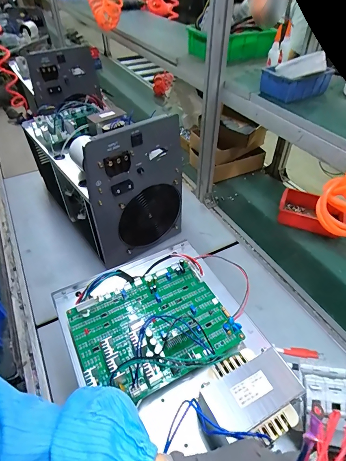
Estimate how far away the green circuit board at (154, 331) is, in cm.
42.0
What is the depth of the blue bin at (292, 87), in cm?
70.3
